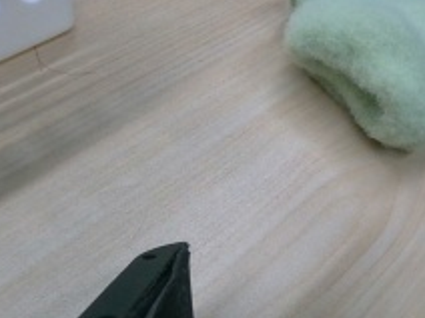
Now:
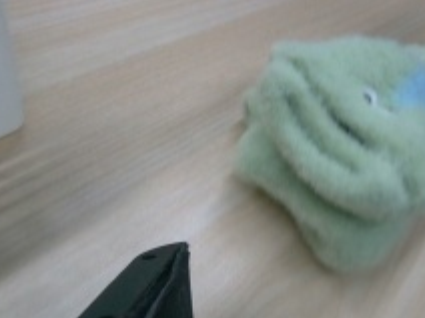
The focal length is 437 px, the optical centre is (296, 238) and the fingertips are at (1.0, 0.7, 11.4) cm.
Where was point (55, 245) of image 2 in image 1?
[113, 130]
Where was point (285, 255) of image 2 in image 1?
[339, 142]
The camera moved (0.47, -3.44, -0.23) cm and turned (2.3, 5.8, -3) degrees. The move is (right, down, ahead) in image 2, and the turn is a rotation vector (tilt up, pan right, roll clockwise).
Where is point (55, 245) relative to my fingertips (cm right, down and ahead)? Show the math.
Match in image 1: (113, 130)
Lens distortion: small
Without the rotation = (113, 130) rotated by (-2.3, -5.8, 3) degrees = (66, 133)
Disparity in y = 133 - 245 = -112 px
Pixels from centre = 133 - 238 = -105 px
Depth = (focal length * move down - pixels from centre * move ahead) / disparity = (437 * (-3.44) - (-105) * (-0.23)) / (-112) = (-1503.28 - 24.15) / (-112) = -1527.43 / (-112) = 13.6 cm
Right of the camera = (x - centre x) * depth / focal length = (55 - 296) * 13.6 / 437 = -7.5 cm
Down from the camera = (y - centre y) * depth / focal length = (245 - 238) * 13.6 / 437 = 0.2 cm
From the fingertips = (right, down, depth) - fingertips = (-7.5, 0.2, 13.6) - (1.0, 0.7, 11.4) = (-8.5, -0.5, 2.2) cm
Would the fingertips close on that exact spot? no
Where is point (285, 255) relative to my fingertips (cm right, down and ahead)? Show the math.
Match in image 1: (339, 142)
Lens distortion: small
Without the rotation = (339, 142) rotated by (-2.3, -5.8, 3) degrees = (299, 162)
Disparity in y = 162 - 255 = -93 px
Pixels from centre = 162 - 238 = -76 px
Depth = (focal length * move down - pixels from centre * move ahead) / disparity = (437 * (-3.44) - (-76) * (-0.23)) / (-93) = (-1503.28 - 17.48) / (-93) = -1520.76 / (-93) = 16.4 cm
Right of the camera = (x - centre x) * depth / focal length = (285 - 296) * 16.4 / 437 = -0.4 cm
Down from the camera = (y - centre y) * depth / focal length = (255 - 238) * 16.4 / 437 = 0.6 cm
From the fingertips = (right, down, depth) - fingertips = (-0.4, 0.6, 16.4) - (1.0, 0.7, 11.4) = (-1.4, -0.1, 5.0) cm
Would the fingertips close on that exact spot? no
